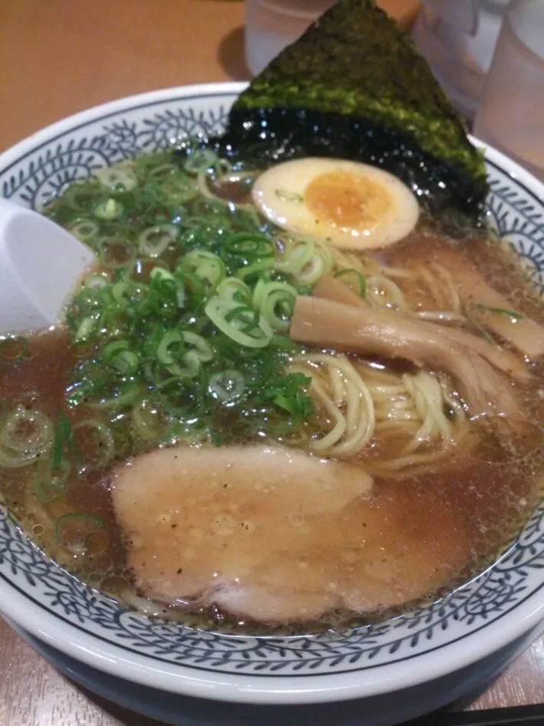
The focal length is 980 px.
(1) In the real world which is larger: the soft-boiled egg half or the chashu pork slice?
A. the chashu pork slice B. the soft-boiled egg half
Solution: A
(2) distance from the chashu pork slice located at (274,534) to the chopped green onion located at (239,323)?
A. 137 millimeters B. 29 millimeters C. 297 millimeters D. 63 millimeters
Solution: D
(3) The chopped green onion located at (239,323), length end to end?
A. 33 millimeters B. 20 millimeters
Solution: B
(4) What's the overall length of the egg yolk?
A. 60 millimeters B. 14 millimeters C. 121 millimeters D. 29 millimeters
Solution: D
(5) Compute the depth of the egg yolk in camera coordinates.
A. 504 millimeters B. 787 millimeters C. 206 millimeters D. 322 millimeters
Solution: D
